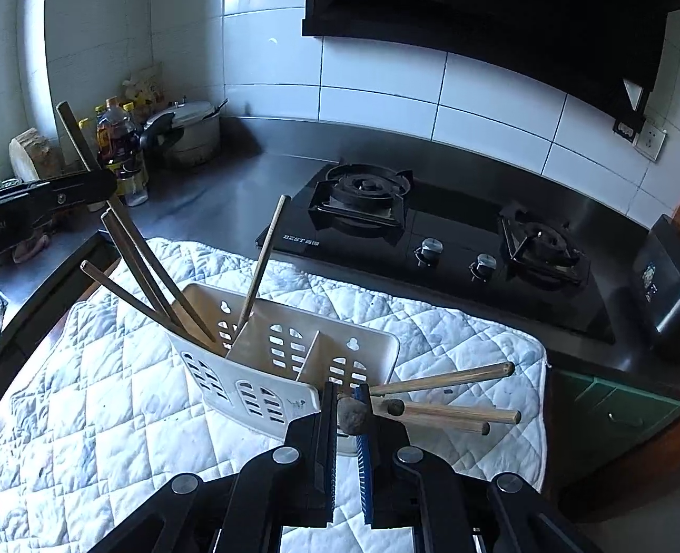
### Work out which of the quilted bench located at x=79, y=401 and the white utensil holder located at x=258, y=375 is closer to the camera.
the white utensil holder

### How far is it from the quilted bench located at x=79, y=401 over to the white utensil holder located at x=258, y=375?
approx. 31.3 centimetres

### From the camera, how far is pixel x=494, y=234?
approx. 69.5 centimetres

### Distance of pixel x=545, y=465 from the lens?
approx. 27.7 centimetres

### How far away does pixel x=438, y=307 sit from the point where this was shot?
approx. 47.6 centimetres

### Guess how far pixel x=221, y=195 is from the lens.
approx. 74.5 centimetres

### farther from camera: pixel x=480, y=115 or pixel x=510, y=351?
pixel x=480, y=115

